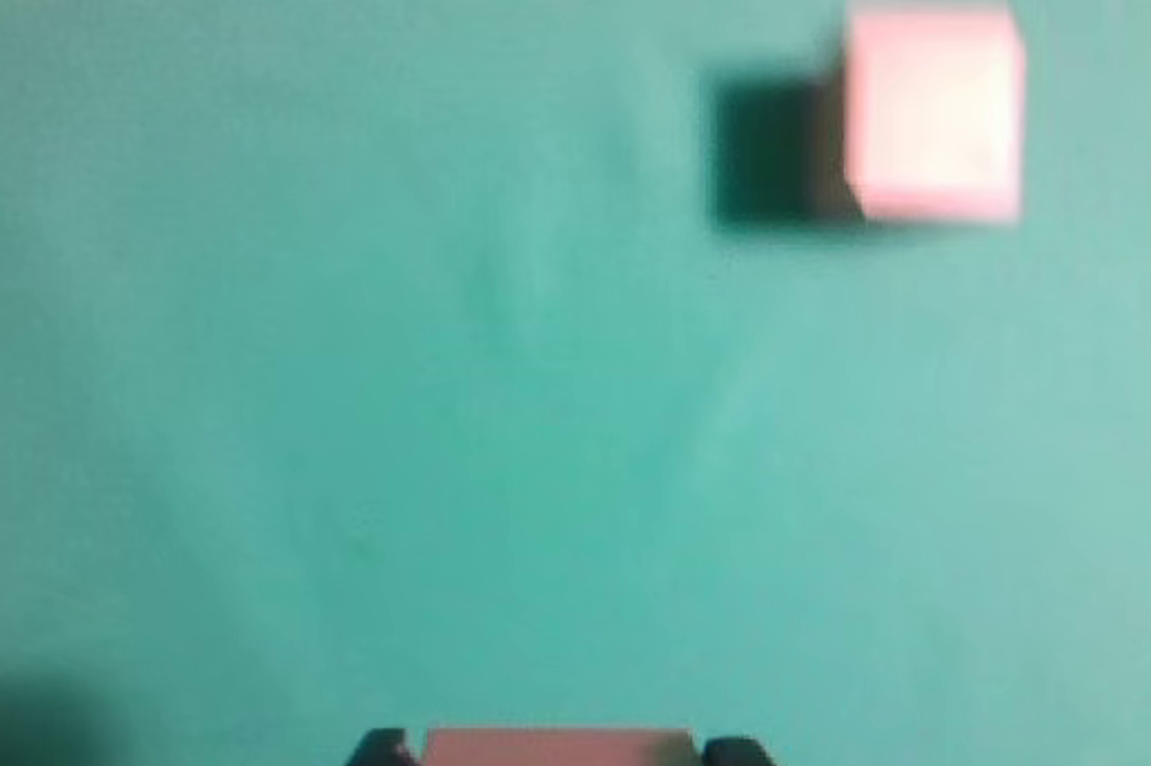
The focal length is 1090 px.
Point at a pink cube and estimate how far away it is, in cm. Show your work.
Position in the image: (933, 76)
Edge pixels: (845, 112), (1023, 116)
Size in the image = √((1023 - 845)² + (116 - 112)²) = 178 px
Physical size ≈ 3.4 cm
Distance = focal length · physical size / size in the image = 1090 · 3.4 / 178 = 20.8 cm
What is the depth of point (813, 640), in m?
0.252
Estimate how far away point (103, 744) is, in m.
0.238
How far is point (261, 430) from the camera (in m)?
0.231
